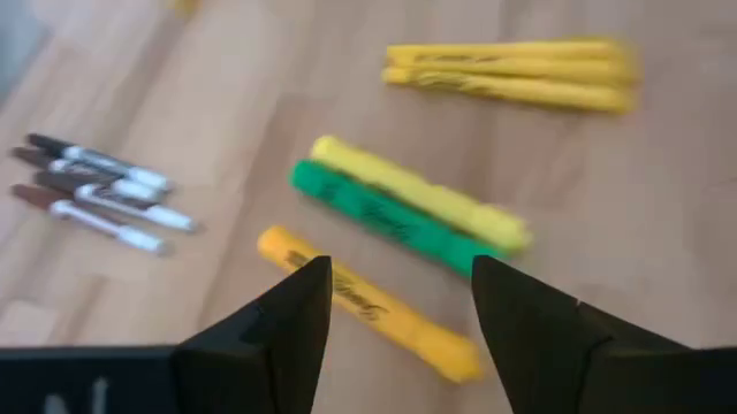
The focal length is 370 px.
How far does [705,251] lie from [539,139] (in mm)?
91

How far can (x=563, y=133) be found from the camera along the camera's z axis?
203 mm

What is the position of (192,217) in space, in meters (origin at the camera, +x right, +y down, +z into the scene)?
(-0.110, 0.004, 0.229)

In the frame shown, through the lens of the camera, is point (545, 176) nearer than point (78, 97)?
Yes

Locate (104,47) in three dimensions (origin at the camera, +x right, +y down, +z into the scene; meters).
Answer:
(-0.229, -0.140, 0.316)

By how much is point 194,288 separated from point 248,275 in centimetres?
3.3

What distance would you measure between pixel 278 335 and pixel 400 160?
0.540 feet

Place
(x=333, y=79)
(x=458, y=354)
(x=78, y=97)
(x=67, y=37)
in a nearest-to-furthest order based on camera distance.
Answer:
(x=458, y=354)
(x=333, y=79)
(x=78, y=97)
(x=67, y=37)

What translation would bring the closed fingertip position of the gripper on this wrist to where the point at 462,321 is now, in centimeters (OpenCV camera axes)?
(3.3, 3.3, 6.7)

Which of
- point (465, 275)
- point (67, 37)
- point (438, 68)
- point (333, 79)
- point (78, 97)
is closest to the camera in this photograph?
point (465, 275)

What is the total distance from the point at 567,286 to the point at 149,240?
0.233 m

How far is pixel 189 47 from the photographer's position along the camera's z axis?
0.293 m

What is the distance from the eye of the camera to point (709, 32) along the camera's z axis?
0.211 meters

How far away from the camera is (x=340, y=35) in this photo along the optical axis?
0.265 metres

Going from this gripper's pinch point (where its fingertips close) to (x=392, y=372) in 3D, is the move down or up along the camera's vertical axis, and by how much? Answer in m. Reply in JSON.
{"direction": "down", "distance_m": 0.056}

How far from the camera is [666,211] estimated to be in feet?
0.585

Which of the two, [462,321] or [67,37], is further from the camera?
[67,37]

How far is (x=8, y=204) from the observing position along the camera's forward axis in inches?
10.43

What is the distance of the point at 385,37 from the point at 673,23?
6.80 inches

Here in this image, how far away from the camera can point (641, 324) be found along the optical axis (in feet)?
0.531

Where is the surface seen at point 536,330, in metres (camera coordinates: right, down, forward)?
(0.032, 0.023, 0.073)

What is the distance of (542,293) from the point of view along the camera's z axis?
7.8 centimetres

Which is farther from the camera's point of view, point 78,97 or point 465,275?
point 78,97

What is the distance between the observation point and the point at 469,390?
6.48 inches

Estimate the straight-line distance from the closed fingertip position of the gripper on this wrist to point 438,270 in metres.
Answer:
0.083

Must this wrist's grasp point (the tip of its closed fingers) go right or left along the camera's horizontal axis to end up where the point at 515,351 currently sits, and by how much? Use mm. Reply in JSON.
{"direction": "right", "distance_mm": 21}

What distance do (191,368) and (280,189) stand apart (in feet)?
0.631
